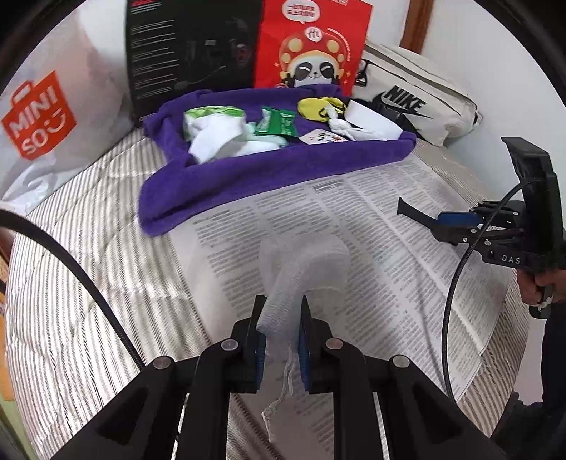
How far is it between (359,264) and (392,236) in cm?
5.5

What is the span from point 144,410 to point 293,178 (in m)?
0.21

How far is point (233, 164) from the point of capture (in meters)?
0.17

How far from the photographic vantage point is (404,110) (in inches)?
15.31

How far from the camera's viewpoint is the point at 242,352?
7.1 cm

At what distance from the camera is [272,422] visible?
0.09 meters

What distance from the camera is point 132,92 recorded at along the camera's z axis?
0.22m

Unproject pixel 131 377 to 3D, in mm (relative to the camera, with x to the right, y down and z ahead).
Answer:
(-96, 91, 89)

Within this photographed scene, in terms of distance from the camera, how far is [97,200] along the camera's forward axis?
0.570 feet

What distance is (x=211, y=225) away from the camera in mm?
171

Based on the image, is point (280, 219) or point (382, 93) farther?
point (382, 93)

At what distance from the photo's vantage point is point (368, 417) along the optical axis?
4.0 centimetres

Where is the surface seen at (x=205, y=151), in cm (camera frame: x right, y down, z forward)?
(-6.4, -6.6, 16.6)

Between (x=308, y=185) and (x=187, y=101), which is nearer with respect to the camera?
(x=308, y=185)

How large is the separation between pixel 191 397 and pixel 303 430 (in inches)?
3.39

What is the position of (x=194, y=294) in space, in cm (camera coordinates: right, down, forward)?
(-5.9, 4.3, 13.4)

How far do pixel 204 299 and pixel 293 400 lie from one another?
3.39 inches

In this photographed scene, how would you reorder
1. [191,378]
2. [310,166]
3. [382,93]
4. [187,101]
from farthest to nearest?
[382,93], [187,101], [310,166], [191,378]

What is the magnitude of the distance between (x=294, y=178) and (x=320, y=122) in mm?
175

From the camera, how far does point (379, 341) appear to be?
0.13 m

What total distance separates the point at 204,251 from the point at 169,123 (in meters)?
0.17

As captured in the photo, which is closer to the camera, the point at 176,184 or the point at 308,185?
the point at 176,184

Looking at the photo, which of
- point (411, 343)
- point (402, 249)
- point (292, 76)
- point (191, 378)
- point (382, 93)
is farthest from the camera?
point (382, 93)
